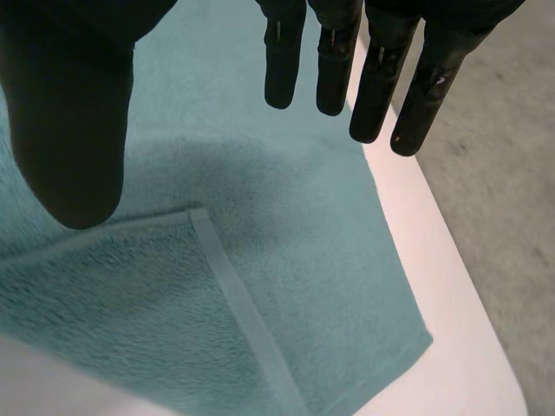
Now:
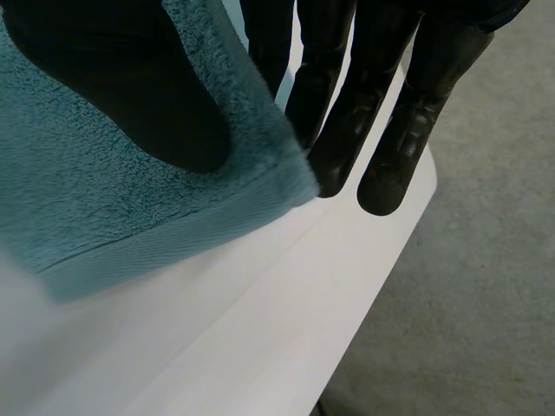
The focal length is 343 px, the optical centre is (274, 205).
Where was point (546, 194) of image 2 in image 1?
out of view
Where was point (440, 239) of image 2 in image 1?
out of view
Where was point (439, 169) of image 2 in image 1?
[530, 391]
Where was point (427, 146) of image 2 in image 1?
[510, 361]
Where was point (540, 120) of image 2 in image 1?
out of view
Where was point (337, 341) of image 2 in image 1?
out of view
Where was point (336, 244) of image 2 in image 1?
out of view
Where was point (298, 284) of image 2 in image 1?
out of view
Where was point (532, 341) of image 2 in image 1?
out of view
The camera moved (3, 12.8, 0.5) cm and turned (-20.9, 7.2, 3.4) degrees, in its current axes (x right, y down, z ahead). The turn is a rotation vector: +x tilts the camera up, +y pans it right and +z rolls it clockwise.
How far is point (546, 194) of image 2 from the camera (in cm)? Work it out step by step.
In image 1: out of view, so can't triangulate
Depth by eye ≈ 58.8 cm
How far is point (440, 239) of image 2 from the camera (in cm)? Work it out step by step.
In image 1: out of view, so can't triangulate
Depth by eye ≈ 73.3 cm
